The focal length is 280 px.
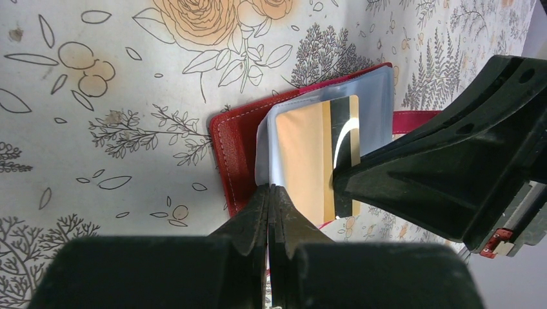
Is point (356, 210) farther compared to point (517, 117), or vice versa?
point (356, 210)

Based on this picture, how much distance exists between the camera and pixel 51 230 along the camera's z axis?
0.094m

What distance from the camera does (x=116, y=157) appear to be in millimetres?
103

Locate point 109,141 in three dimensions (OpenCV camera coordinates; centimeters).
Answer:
(-6.0, -0.6, 10.0)

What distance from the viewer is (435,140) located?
15.2 centimetres

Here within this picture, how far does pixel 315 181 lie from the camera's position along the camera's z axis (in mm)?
174

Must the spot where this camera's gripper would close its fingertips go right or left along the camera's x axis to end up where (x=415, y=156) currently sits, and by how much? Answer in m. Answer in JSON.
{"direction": "right", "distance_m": 0.083}

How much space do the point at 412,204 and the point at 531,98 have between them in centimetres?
7.9

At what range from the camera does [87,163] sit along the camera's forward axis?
97 millimetres

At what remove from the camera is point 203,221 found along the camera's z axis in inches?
5.33

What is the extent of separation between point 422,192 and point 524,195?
46mm

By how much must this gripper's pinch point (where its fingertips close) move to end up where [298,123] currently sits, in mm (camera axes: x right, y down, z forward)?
(15, -37, 6)

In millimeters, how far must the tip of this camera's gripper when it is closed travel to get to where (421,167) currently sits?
89

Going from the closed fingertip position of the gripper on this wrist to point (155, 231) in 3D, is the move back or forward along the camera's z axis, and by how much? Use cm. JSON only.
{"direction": "back", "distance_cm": 2.9}

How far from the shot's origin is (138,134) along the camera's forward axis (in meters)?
0.107

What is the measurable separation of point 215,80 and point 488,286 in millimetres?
853

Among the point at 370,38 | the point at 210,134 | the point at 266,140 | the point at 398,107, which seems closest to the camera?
the point at 210,134

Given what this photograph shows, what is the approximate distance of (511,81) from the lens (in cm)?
13.7

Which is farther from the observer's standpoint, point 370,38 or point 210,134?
point 370,38

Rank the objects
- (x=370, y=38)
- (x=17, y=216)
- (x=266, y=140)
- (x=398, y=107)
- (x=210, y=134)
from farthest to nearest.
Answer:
(x=398, y=107)
(x=370, y=38)
(x=266, y=140)
(x=210, y=134)
(x=17, y=216)

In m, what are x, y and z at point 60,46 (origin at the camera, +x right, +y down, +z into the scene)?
(-0.067, -0.035, 0.086)

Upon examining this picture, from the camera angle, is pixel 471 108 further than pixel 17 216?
Yes

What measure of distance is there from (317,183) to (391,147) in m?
0.051

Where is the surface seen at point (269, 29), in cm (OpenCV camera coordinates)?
(-0.3, -6.3, 13.6)

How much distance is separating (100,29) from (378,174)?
0.152 meters

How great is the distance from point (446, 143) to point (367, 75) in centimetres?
7.3

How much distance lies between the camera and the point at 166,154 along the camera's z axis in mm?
116
